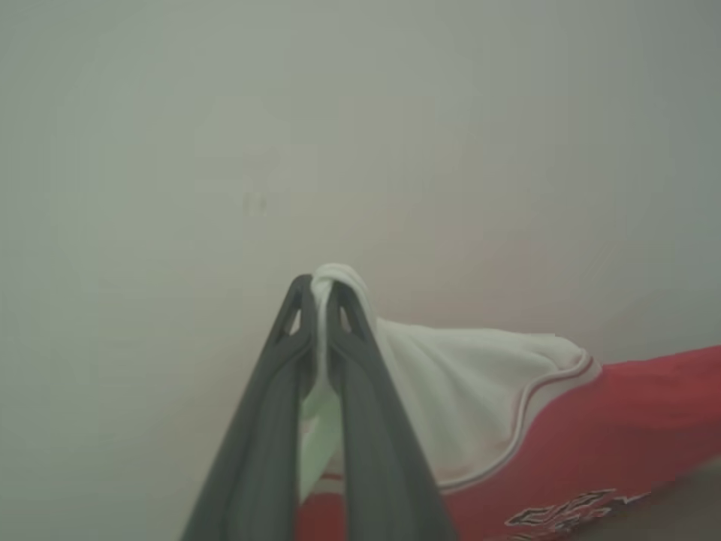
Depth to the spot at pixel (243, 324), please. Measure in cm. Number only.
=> 29.6
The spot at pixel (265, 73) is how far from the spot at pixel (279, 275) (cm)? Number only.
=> 14.6
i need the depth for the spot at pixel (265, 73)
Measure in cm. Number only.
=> 24.3
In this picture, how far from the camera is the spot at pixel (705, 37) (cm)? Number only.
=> 34.3
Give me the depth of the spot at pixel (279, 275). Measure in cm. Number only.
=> 28.7
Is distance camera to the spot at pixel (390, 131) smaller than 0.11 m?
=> No
